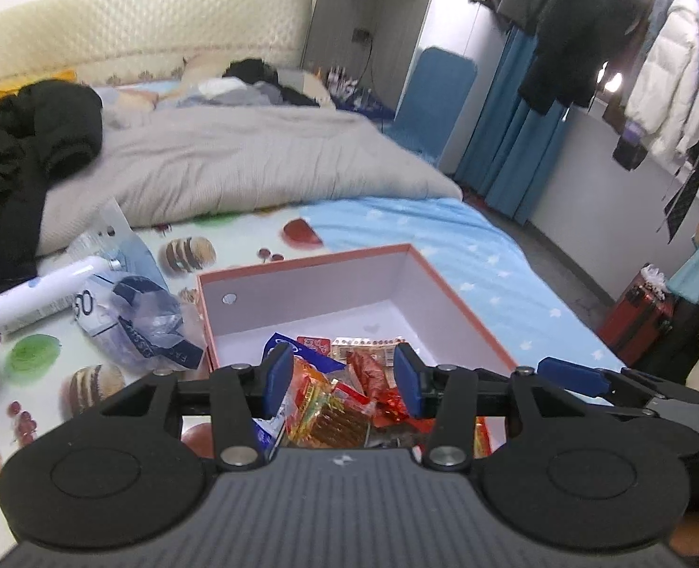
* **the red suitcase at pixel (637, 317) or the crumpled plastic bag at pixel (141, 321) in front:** crumpled plastic bag
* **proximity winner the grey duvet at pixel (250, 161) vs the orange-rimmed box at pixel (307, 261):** orange-rimmed box
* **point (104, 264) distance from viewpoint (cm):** 41.7
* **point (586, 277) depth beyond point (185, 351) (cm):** 147.8
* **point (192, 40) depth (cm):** 125.3
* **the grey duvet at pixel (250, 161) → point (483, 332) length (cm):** 55.9
